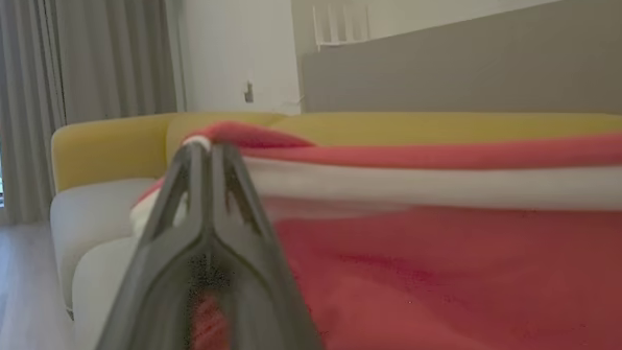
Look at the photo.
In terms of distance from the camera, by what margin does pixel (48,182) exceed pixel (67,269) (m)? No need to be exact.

1.6 m

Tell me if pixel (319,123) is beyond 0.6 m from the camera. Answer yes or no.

yes

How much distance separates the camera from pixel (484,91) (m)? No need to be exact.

1.3 m

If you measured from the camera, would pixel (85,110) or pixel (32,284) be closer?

pixel (32,284)

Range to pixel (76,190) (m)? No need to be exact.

2.4 m

